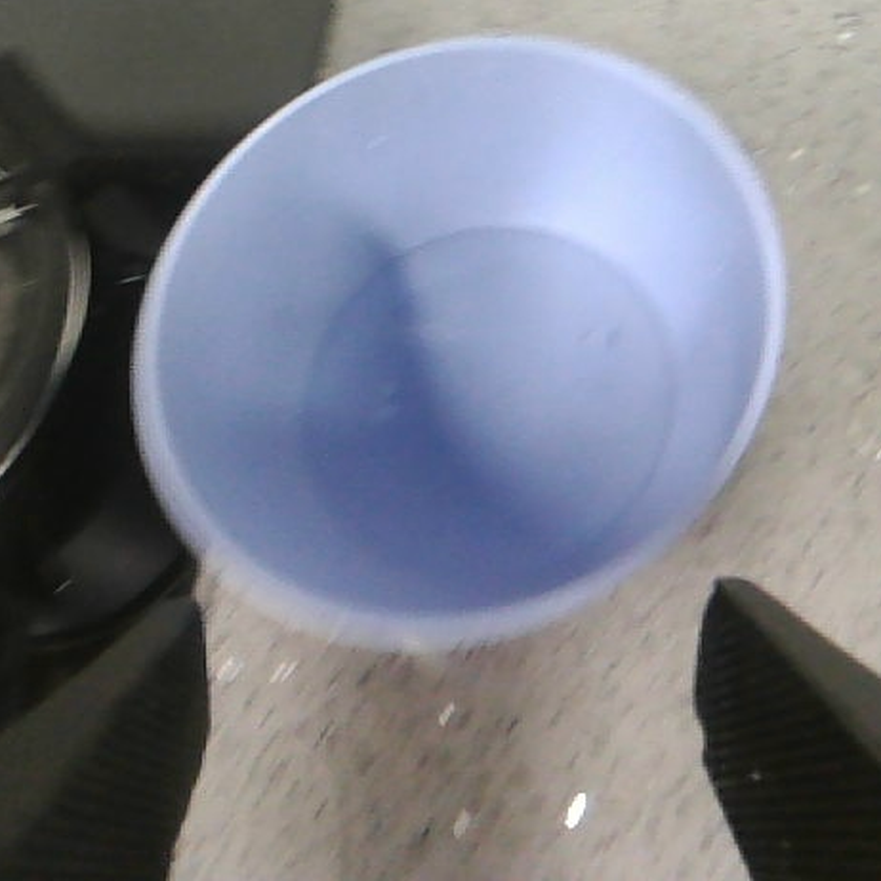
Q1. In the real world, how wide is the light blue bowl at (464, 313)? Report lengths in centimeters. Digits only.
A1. 15.2

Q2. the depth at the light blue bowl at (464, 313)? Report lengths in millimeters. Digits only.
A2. 273

